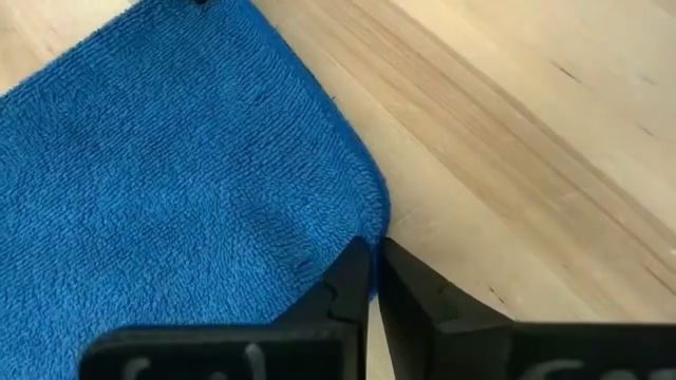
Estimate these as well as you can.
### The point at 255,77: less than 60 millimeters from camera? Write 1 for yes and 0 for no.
0

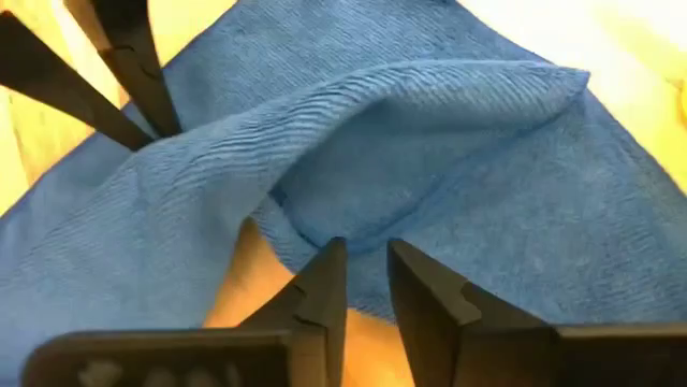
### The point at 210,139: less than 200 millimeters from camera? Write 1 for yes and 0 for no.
1

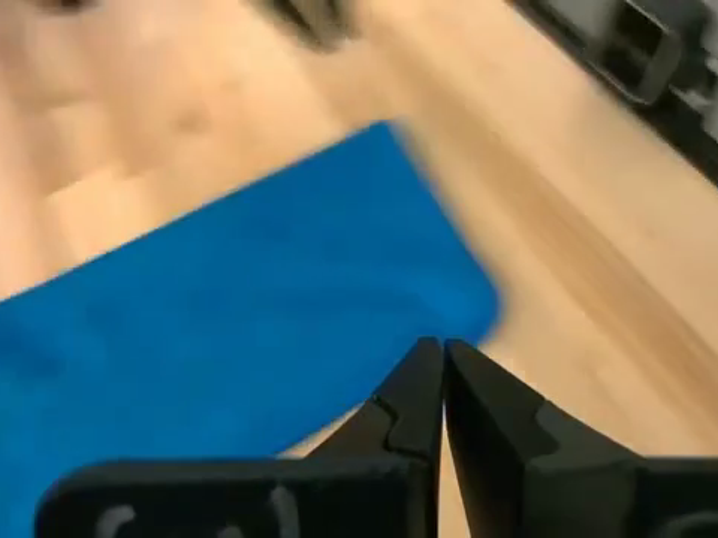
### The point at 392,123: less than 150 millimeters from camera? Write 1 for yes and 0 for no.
0

